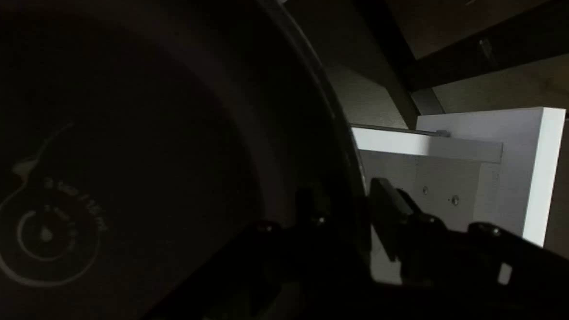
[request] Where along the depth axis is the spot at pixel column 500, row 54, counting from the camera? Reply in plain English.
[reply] The spot at pixel column 500, row 54 is at a depth of 0.703 m.
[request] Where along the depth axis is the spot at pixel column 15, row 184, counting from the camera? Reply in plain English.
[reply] The spot at pixel column 15, row 184 is at a depth of 0.177 m.
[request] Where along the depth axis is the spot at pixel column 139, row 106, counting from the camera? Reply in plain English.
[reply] The spot at pixel column 139, row 106 is at a depth of 0.178 m.
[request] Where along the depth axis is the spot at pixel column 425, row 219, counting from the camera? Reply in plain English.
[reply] The spot at pixel column 425, row 219 is at a depth of 0.128 m.
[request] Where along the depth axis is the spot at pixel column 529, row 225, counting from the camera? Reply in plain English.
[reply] The spot at pixel column 529, row 225 is at a depth of 0.255 m.
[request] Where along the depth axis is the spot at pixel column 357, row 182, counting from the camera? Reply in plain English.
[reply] The spot at pixel column 357, row 182 is at a depth of 0.153 m.
